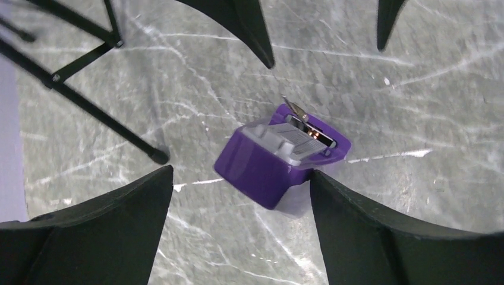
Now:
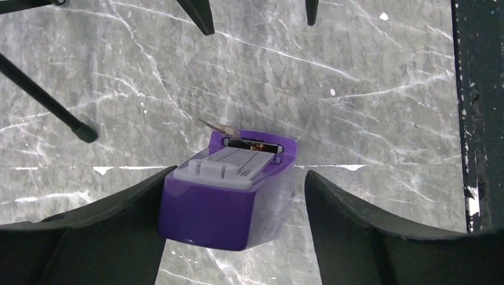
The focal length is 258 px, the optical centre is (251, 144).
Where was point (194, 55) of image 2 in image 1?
[243, 69]
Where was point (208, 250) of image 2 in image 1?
[285, 249]
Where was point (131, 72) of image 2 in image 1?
[188, 95]
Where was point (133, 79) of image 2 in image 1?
[191, 101]
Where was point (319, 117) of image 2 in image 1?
[376, 108]
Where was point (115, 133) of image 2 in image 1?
[183, 153]
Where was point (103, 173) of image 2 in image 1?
[179, 190]
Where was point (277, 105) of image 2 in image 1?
[331, 103]
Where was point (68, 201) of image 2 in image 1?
hidden
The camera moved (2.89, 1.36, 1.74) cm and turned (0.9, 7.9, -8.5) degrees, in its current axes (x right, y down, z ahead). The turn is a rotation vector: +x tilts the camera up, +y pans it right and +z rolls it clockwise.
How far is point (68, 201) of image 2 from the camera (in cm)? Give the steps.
Same point in image 1: hidden, so can't triangulate
Depth: about 32.1 cm
